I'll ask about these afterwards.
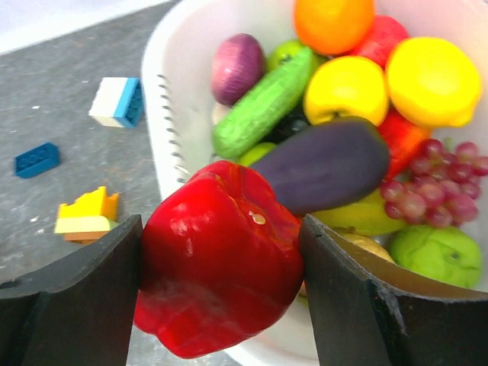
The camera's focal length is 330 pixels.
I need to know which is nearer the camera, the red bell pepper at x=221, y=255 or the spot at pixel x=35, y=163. red bell pepper at x=221, y=255
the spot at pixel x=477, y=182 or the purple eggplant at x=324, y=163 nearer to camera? purple eggplant at x=324, y=163
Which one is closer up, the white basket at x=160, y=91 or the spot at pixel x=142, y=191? white basket at x=160, y=91
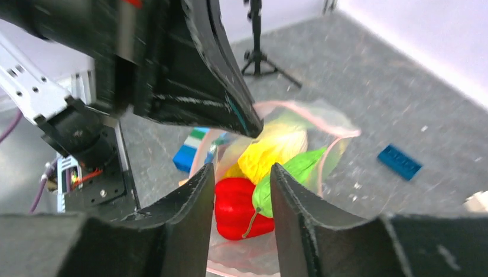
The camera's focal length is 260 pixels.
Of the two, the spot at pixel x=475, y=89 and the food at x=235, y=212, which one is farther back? spot at pixel x=475, y=89
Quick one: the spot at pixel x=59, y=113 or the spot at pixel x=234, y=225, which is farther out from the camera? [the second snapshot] spot at pixel x=59, y=113
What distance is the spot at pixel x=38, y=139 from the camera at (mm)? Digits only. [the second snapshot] 542
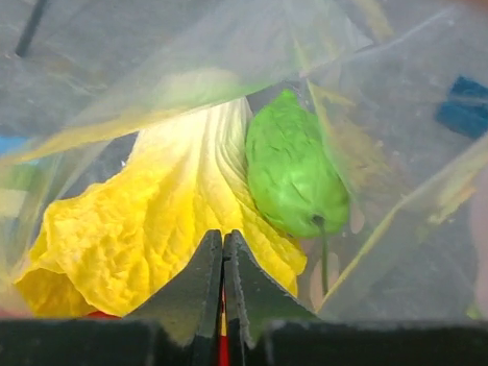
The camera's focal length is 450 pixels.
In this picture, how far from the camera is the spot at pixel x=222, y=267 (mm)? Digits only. 109
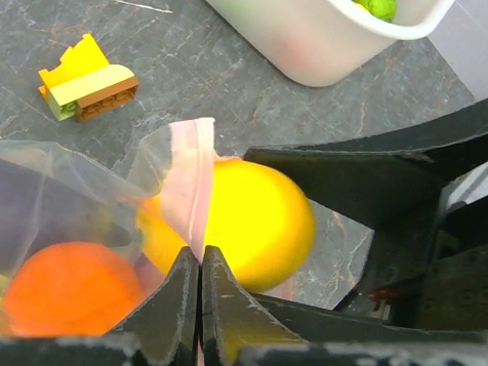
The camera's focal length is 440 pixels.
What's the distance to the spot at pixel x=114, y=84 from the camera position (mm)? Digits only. 412
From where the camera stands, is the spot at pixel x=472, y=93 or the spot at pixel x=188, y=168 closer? spot at pixel x=188, y=168
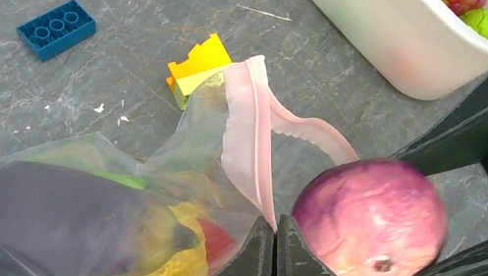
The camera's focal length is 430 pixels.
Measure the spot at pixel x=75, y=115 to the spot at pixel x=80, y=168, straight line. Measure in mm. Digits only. 56
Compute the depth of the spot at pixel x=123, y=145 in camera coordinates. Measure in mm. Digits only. 423
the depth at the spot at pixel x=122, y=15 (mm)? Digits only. 483
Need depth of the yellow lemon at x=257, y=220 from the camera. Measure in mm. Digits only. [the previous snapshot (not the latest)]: 187
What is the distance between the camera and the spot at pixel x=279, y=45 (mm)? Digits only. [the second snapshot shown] 700
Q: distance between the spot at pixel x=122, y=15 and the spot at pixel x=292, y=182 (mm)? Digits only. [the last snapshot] 257
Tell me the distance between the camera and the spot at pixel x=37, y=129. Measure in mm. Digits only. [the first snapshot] 513
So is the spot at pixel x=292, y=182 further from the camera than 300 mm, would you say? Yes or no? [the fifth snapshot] yes
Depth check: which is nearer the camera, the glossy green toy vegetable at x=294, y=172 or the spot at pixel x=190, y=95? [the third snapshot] glossy green toy vegetable at x=294, y=172
